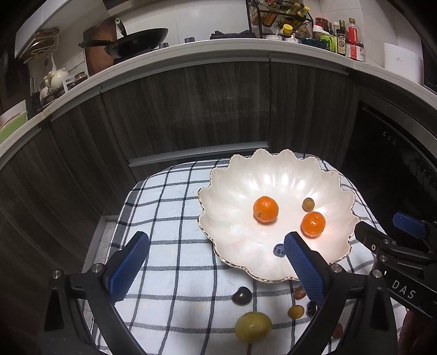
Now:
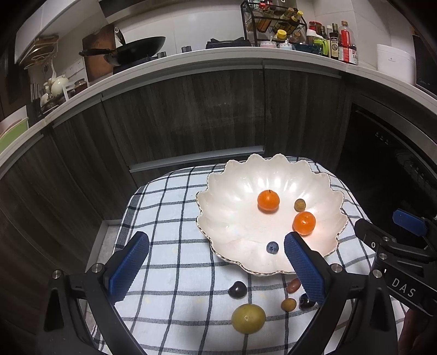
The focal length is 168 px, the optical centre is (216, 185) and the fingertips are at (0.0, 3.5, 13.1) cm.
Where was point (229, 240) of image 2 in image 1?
[232, 241]
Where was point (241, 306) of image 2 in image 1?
[246, 314]
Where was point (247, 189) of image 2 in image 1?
[253, 186]
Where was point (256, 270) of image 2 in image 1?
[264, 277]
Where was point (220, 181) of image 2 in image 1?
[223, 177]
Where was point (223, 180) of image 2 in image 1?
[227, 176]
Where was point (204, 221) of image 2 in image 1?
[206, 220]
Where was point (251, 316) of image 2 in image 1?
[257, 326]
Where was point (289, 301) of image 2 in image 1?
[296, 308]
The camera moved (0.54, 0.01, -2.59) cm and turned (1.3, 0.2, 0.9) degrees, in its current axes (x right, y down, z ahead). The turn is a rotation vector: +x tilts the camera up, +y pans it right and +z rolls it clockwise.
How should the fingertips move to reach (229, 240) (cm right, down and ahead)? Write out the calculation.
In image 1: (232, 241)
Lens distortion: small
Corrected for the turn = (232, 241) rotated by (-1.3, -0.2, -0.9) degrees = (232, 245)
Disparity in y = 245 − 240 = 5 px, too small to triangulate
Depth by eye ≈ 29.4 cm
Right of the camera ≈ 2.3 cm
Down from the camera ≈ 9.9 cm
From the fingertips = (right, down, depth) − fingertips = (2.3, 9.9, 29.4) − (0.0, 3.5, 13.1) = (2.3, 6.4, 16.3) cm
Between the fingers? no
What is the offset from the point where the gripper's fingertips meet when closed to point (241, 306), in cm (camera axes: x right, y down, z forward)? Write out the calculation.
In image 1: (246, 314)
Lens distortion: too large to triangulate
Depth by eye ≈ 18.7 cm
Right of the camera ≈ 3.5 cm
Down from the camera ≈ 16.7 cm
From the fingertips = (right, down, depth) − fingertips = (3.5, 16.7, 18.7) − (0.0, 3.5, 13.1) = (3.5, 13.2, 5.6) cm
Between the fingers? no
